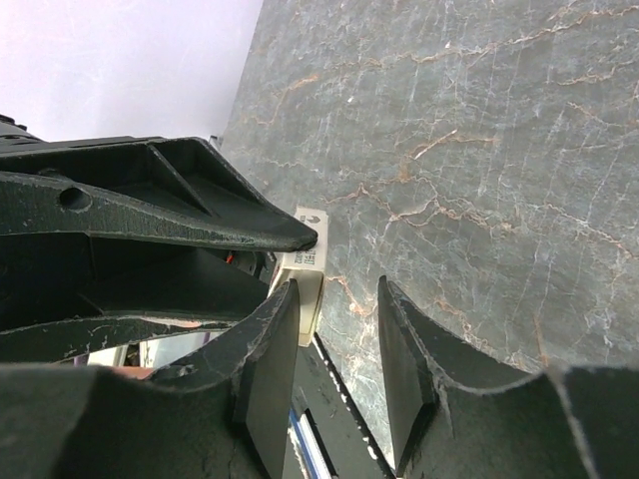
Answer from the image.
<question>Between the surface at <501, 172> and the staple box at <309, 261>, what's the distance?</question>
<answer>The surface at <501, 172> and the staple box at <309, 261> are 4.2 inches apart.</answer>
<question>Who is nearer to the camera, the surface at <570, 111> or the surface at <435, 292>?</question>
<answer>The surface at <570, 111> and the surface at <435, 292> differ in depth, and the closer of them is the surface at <570, 111>.</answer>
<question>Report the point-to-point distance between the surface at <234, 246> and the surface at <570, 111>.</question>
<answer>distance from the surface at <234, 246> to the surface at <570, 111> is roughly 5.6 inches</answer>
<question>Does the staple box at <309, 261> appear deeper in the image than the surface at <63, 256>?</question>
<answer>No.</answer>
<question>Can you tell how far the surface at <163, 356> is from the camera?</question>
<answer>Judging by eye, the surface at <163, 356> is 31.8 inches from the camera.</answer>
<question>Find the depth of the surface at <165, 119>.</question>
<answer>The camera is separated from the surface at <165, 119> by 28.5 inches.</answer>
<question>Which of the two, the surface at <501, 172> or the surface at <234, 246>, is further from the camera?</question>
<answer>Between the surface at <501, 172> and the surface at <234, 246>, the greater distance from the camera belongs to the surface at <501, 172>.</answer>
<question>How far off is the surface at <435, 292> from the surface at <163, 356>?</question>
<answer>The surface at <163, 356> and the surface at <435, 292> are 27.9 inches apart.</answer>
